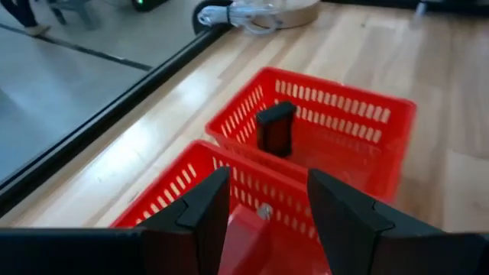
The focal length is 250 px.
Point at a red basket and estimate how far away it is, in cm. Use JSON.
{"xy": [352, 122], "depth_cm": 25.6}
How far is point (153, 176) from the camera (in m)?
0.275
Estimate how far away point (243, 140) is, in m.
0.277
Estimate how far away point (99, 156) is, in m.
0.307
